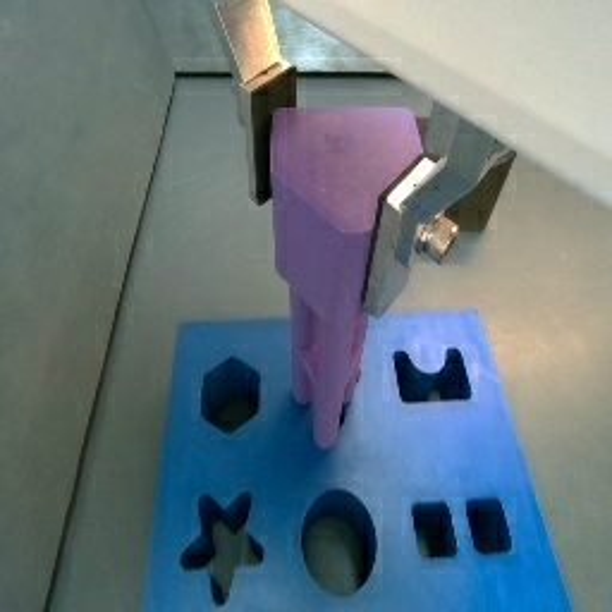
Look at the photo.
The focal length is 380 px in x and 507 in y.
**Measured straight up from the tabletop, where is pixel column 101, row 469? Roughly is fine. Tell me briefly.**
Its height is 0.00m.

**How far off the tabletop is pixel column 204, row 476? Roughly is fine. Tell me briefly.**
It's 0.05m up.

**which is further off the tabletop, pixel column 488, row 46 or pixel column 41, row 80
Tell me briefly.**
Pixel column 488, row 46 is higher.

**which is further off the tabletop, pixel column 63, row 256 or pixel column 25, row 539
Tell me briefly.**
Pixel column 63, row 256 is higher.

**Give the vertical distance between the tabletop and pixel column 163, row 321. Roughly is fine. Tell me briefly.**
It's 0.00m up.

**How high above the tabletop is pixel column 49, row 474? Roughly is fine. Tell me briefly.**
It's 0.02m up.

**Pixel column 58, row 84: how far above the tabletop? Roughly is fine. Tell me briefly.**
Its height is 0.10m.

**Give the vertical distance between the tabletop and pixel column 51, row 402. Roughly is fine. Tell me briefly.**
Its height is 0.03m.

